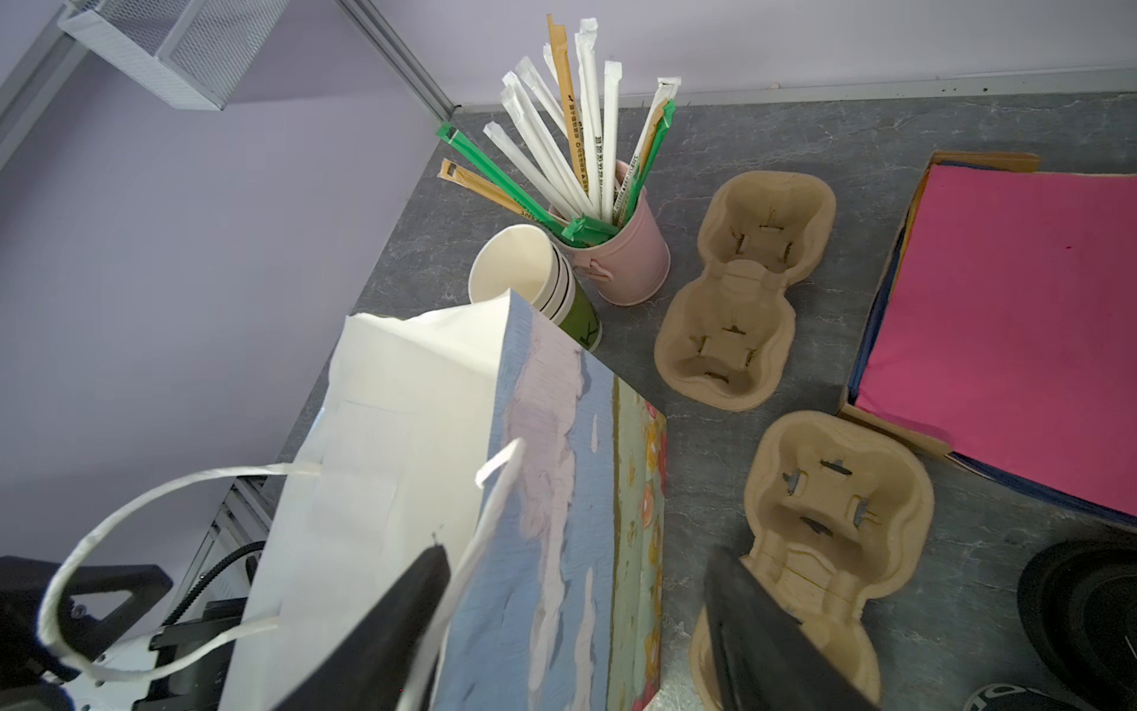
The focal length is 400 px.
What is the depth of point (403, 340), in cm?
21.4
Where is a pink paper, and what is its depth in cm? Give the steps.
Position in the image: (1004, 354)
Opposite edges: (996, 466), (1012, 173)
Size in pixels = √((1012 - 996)² + (466 - 173)²) = 293 px
Actual size ≈ 19.8 cm
Depth = focal length · actual size / size in pixels = 400 · 19.8 / 293 = 27.0 cm
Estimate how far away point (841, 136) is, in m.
0.406
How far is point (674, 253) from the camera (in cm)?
44.7
